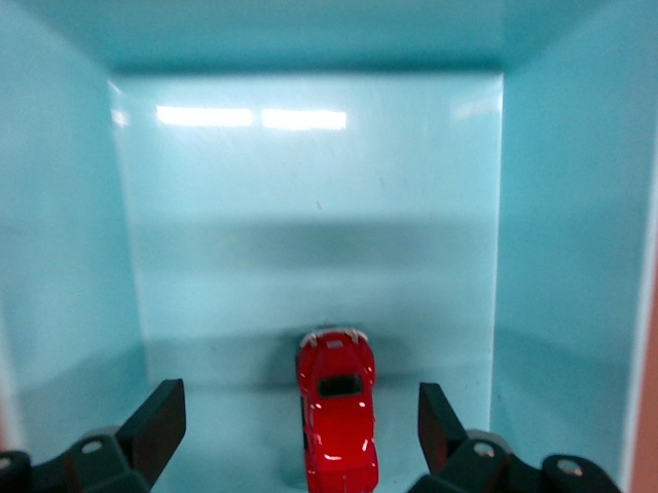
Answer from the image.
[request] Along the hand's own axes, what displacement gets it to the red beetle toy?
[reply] 1 inch right, 2 inches down and 2 inches forward.
